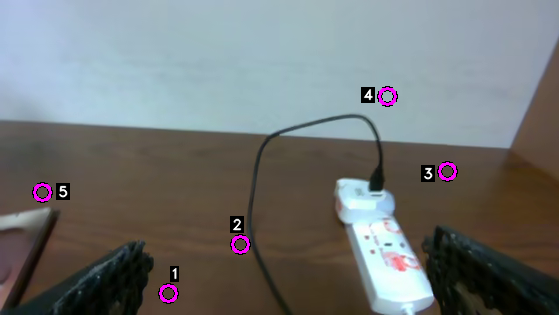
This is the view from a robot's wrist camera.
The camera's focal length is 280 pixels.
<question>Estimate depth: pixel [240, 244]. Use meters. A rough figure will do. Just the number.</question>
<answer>0.35</answer>
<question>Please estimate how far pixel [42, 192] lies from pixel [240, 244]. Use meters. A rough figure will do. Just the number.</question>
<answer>0.31</answer>
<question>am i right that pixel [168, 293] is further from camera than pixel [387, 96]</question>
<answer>No.</answer>
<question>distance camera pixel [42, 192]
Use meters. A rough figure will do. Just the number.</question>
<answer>0.41</answer>
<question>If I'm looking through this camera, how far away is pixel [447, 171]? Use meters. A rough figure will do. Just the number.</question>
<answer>0.54</answer>
